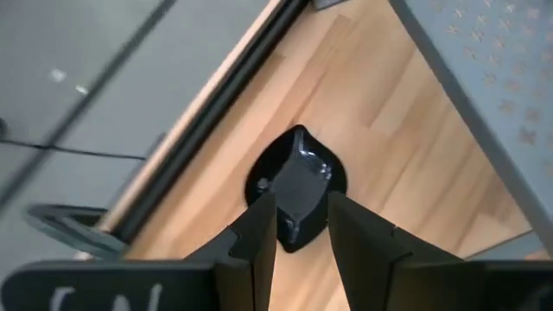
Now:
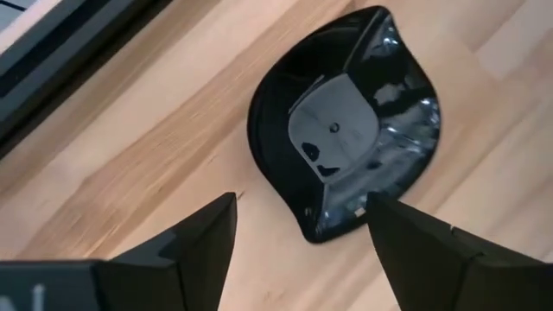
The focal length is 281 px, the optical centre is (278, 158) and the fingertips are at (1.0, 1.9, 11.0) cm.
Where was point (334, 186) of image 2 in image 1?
[299, 223]
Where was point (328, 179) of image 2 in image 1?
[296, 219]
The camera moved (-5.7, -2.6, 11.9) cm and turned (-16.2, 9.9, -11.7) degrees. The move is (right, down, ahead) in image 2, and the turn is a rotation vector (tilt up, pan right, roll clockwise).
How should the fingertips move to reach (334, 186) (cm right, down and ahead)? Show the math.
Match in image 1: (299, 223)
Lens distortion: small
Without the rotation = (299, 223) rotated by (16.2, -9.9, 11.7) degrees = (245, 141)
Shift in x = 245 - 334 = -89 px
Pixels from centre = 245 - 278 = -33 px
Depth = (focal length × move right - pixels from centre × move ahead) / shift = (281 × (-5.7) - (-33) × 11.9) / (-89) = (-1601.7 - (-392.7)) / (-89) = -1209 / (-89) = 13.6 cm
Right of the camera = (x - centre x) × depth / focal length = (334 - 278) × 13.6 / 281 = 2.7 cm
Down from the camera = (y - centre y) × depth / focal length = (186 - 158) × 13.6 / 281 = 1.4 cm
From the fingertips = (right, down, depth) - fingertips = (2.7, 1.4, 13.6) - (1.0, 1.9, 11.0) = (1.7, -0.5, 2.6) cm
If I closed now, would that point be between the fingertips? no
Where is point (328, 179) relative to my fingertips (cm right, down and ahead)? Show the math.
Match in image 1: (296, 219)
Lens distortion: small
Without the rotation = (296, 219) rotated by (16.2, -9.9, 11.7) degrees = (243, 136)
Shift in x = 243 - 328 = -85 px
Pixels from centre = 243 - 278 = -35 px
Depth = (focal length × move right - pixels from centre × move ahead) / shift = (281 × (-5.7) - (-35) × 11.9) / (-85) = (-1601.7 - (-416.5)) / (-85) = -1185.2 / (-85) = 13.9 cm
Right of the camera = (x - centre x) × depth / focal length = (328 - 278) × 13.9 / 281 = 2.5 cm
Down from the camera = (y - centre y) × depth / focal length = (179 - 158) × 13.9 / 281 = 1.0 cm
From the fingertips = (right, down, depth) - fingertips = (2.5, 1.0, 13.9) - (1.0, 1.9, 11.0) = (1.5, -0.9, 2.9) cm
If I closed now, would that point be between the fingertips? no
